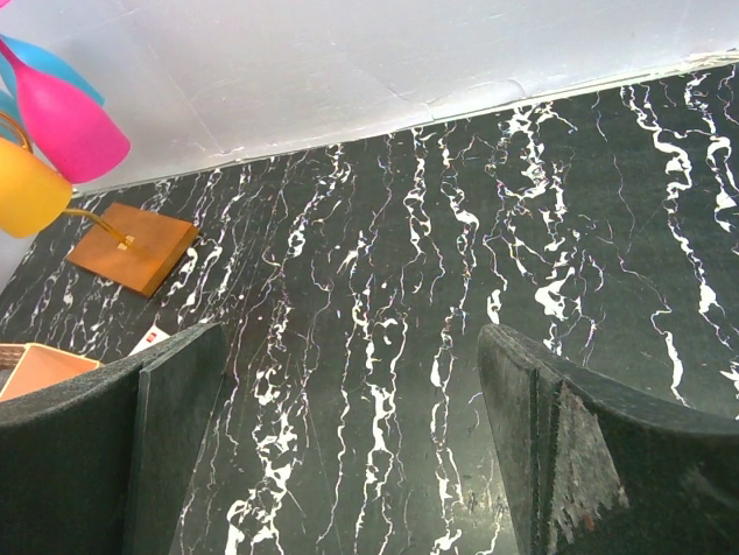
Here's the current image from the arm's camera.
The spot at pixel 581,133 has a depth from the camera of 529 mm.
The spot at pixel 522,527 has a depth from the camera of 110 mm.
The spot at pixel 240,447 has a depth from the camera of 458 mm.
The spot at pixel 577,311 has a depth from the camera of 416 mm.
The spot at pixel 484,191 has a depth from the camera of 531 mm.
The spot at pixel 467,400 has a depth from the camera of 407 mm.
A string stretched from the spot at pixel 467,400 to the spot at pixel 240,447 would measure 231 mm.
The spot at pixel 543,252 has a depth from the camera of 462 mm.
